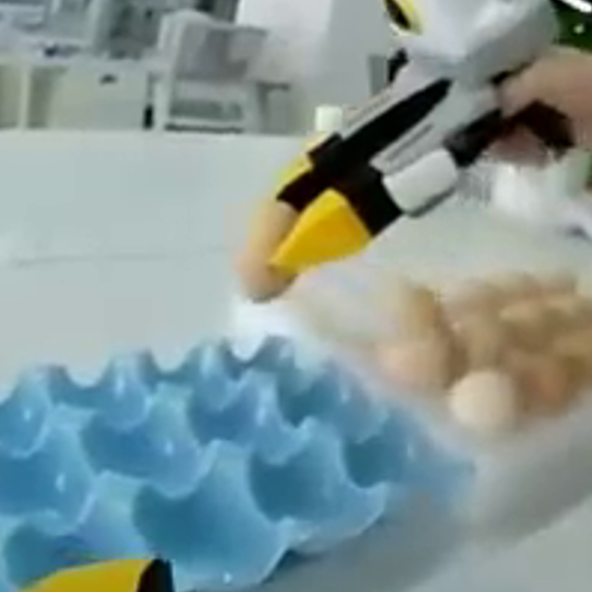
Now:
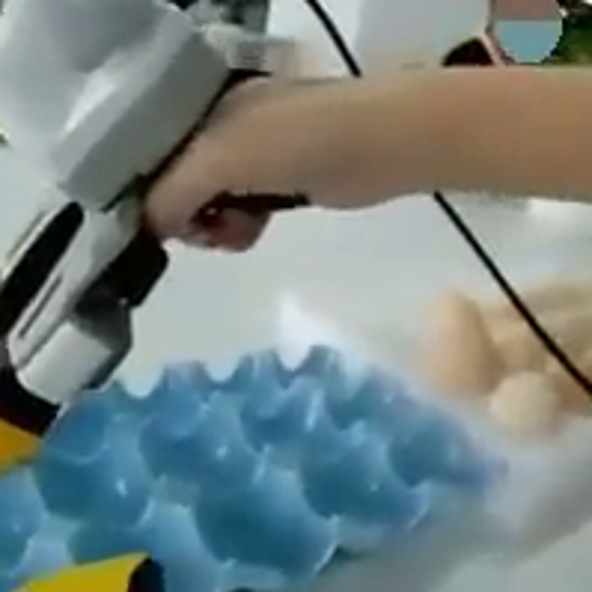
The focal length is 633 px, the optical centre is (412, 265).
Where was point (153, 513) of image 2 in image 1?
[92, 510]
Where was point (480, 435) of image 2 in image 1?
[440, 434]
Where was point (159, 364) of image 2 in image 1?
[106, 353]
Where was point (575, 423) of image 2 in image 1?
[541, 422]
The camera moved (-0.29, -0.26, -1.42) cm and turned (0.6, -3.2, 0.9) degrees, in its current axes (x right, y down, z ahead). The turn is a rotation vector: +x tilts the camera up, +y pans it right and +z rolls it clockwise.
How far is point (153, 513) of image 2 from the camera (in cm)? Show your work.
Match in image 1: (92, 510)
Lens distortion: too large to triangulate
Estimated depth ≈ 20.4 cm
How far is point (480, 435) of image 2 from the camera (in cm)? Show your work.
Match in image 1: (440, 434)
Lens distortion: small
Corrected for the turn = (440, 434) rotated by (-0.6, 3.2, -0.9) degrees = (478, 441)
Parallax in y = 441 − 435 = 6 px, too small to triangulate
Estimated depth ≈ 30.4 cm
